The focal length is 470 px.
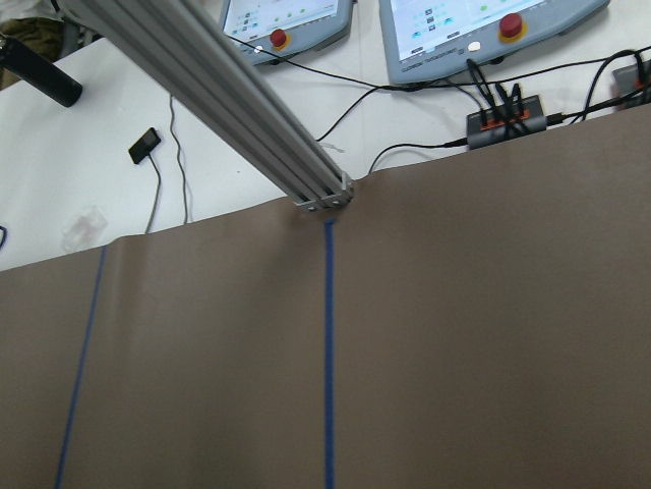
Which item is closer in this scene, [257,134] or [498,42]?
[257,134]

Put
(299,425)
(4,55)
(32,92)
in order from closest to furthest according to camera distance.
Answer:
(299,425), (4,55), (32,92)

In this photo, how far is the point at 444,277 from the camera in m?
0.483

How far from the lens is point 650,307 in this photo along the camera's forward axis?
1.296ft

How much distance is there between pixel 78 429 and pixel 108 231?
410 mm

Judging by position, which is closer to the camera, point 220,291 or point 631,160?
point 631,160

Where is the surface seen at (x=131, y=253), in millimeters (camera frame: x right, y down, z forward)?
(-295, 16, 713)

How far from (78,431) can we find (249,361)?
284 millimetres

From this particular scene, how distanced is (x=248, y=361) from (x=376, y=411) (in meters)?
0.169

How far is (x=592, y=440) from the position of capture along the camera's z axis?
0.382 m

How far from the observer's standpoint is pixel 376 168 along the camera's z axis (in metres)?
0.697

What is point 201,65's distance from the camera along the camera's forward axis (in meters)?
0.369

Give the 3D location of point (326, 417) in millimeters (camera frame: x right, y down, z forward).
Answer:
(0, 181, 489)

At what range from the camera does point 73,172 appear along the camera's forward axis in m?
1.067

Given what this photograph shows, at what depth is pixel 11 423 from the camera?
702mm

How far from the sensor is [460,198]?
0.505 metres

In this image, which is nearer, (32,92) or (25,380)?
(25,380)

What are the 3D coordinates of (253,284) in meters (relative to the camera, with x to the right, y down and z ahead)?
(-0.090, 0.053, 0.589)

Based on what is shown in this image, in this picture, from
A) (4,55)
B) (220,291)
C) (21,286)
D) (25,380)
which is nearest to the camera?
(220,291)

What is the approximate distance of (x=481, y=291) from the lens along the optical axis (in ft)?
1.514

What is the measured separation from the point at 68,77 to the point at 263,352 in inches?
39.34

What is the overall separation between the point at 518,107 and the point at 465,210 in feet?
0.577

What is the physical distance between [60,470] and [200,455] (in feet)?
0.779
